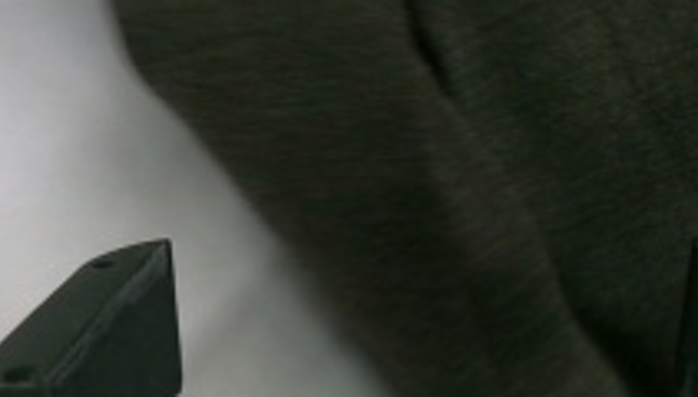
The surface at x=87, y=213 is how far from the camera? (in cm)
15.4 cm
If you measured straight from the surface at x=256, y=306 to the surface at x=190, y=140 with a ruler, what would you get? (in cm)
4.2 cm
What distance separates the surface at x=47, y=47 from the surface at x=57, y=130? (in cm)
2.0 cm
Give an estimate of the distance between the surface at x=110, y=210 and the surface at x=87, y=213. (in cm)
0.5 cm
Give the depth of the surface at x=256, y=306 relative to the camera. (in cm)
16.3 cm
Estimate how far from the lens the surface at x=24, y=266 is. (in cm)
14.5 cm
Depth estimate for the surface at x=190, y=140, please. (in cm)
17.0 cm
